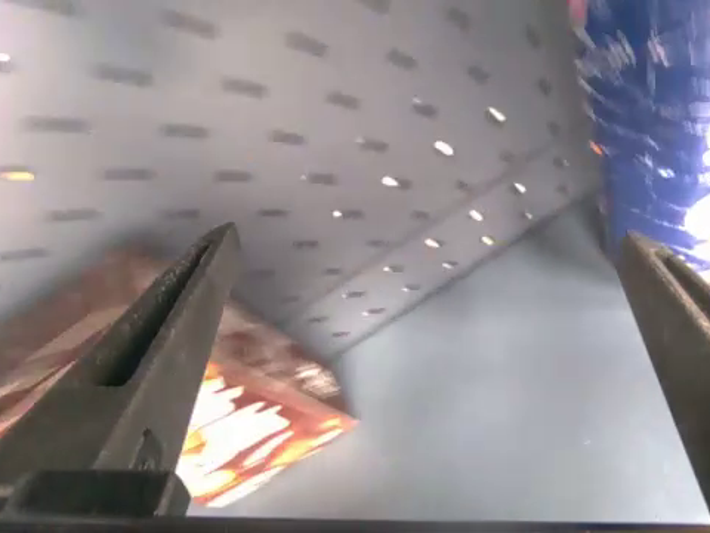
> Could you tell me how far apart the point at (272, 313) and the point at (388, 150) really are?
9.9 cm.
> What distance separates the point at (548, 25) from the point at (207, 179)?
14.1 cm.
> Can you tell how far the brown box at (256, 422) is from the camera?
21.9 cm.
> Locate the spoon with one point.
Not found.
